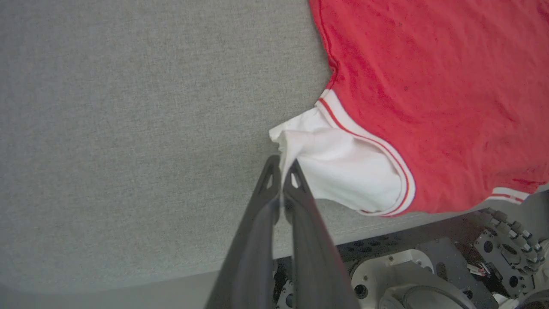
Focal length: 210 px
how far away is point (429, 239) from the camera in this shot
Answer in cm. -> 45.2 cm
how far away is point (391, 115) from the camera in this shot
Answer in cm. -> 19.8 cm
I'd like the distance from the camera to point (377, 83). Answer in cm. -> 19.6 cm
